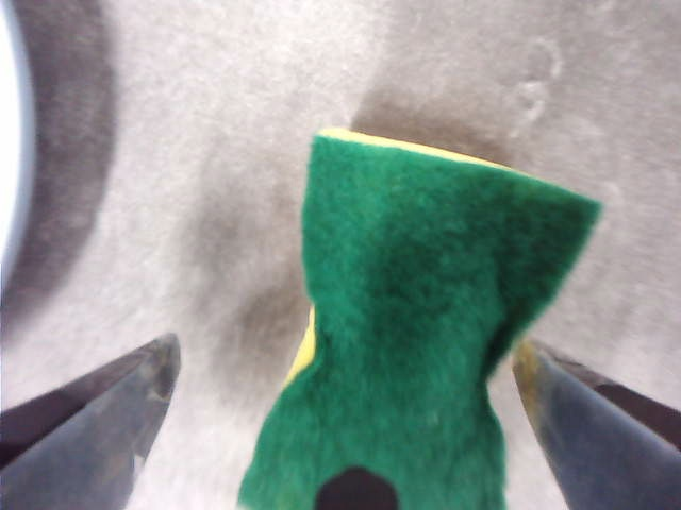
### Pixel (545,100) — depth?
I'd estimate 141 mm.

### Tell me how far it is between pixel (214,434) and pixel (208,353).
25 mm or so.

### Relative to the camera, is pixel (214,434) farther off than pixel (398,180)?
Yes

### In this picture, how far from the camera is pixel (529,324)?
The depth is 115 mm.

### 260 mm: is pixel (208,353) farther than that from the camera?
No

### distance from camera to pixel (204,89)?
Around 142 mm.

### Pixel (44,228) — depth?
Approximately 146 mm.

